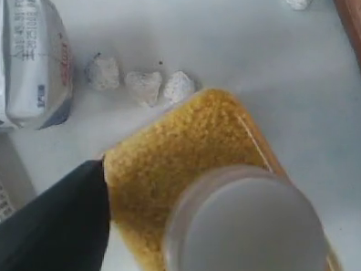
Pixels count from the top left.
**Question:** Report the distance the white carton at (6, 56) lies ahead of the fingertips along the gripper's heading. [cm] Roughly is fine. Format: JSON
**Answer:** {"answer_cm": 4}

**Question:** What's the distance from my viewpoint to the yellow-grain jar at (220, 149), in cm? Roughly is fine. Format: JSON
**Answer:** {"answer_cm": 13}

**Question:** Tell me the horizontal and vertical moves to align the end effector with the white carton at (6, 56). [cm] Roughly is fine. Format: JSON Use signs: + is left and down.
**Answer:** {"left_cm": 8, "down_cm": -3}

